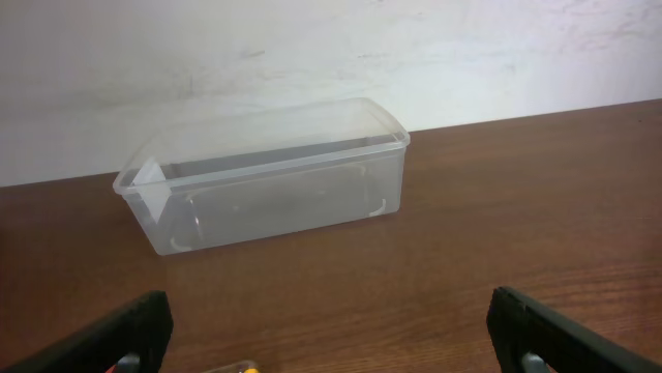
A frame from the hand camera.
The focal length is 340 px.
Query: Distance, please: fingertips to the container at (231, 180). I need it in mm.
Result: roughly 264 mm
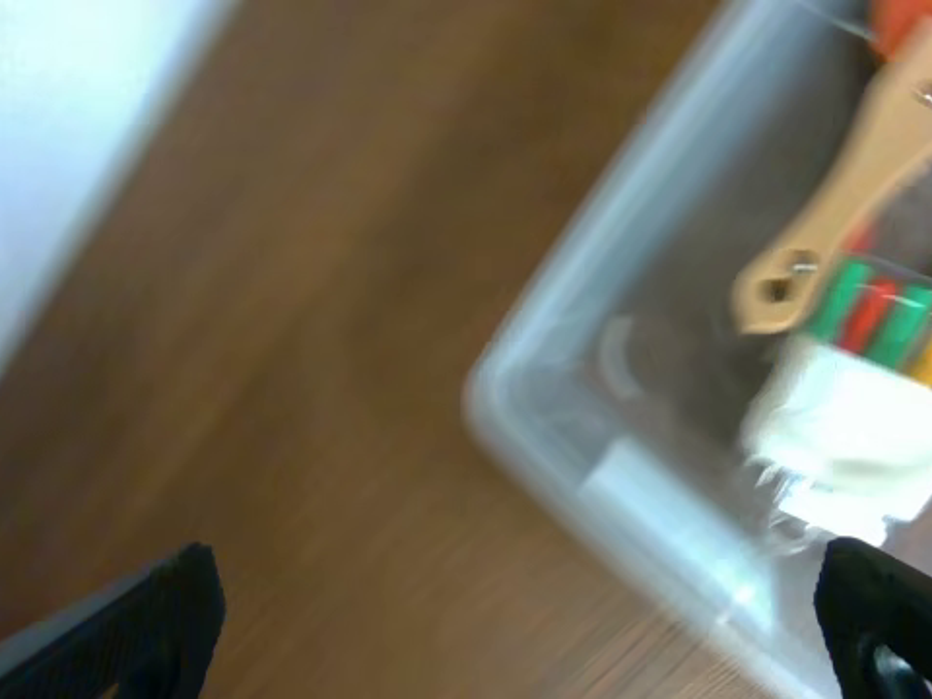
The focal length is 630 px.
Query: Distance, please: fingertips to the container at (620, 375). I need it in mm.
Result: roughly 204 mm
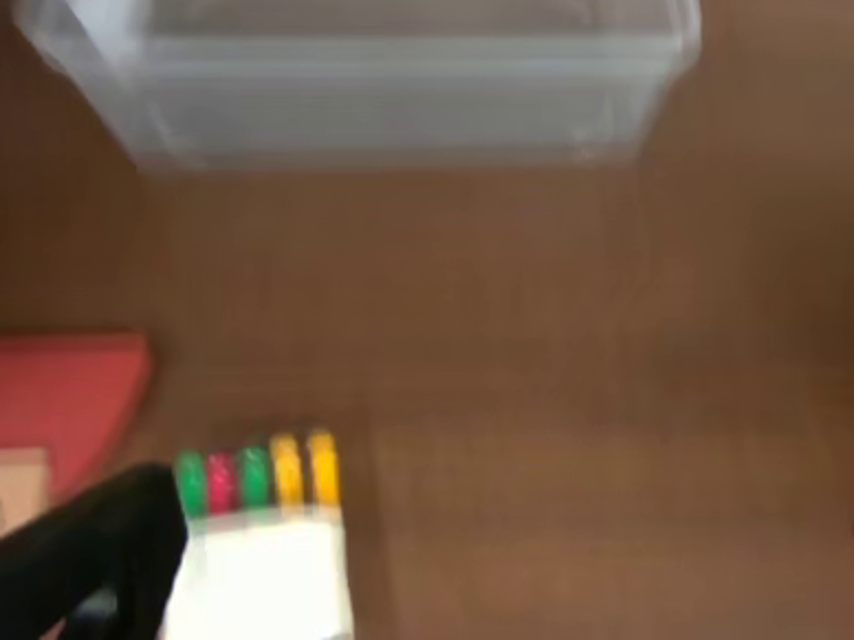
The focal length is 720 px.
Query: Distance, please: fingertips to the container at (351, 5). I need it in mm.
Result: roughly 430 mm
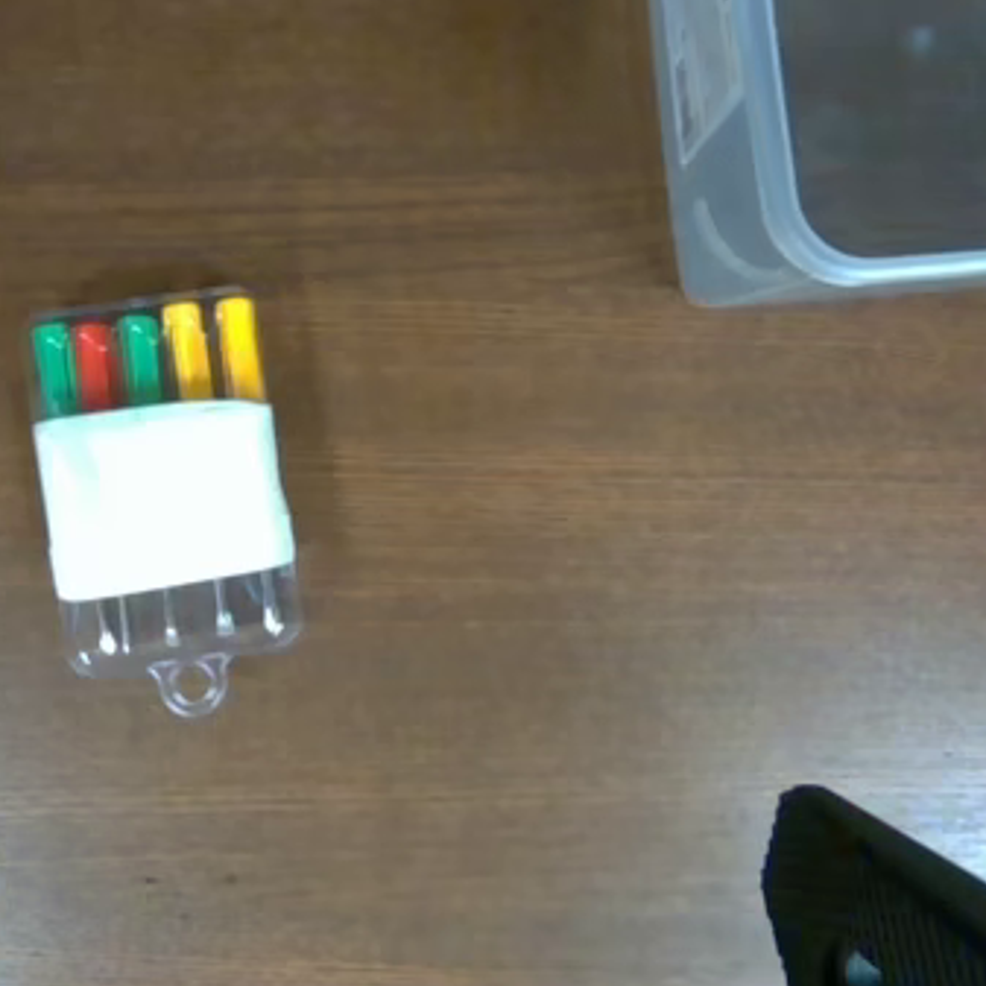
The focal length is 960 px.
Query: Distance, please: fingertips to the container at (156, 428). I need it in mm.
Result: roughly 201 mm
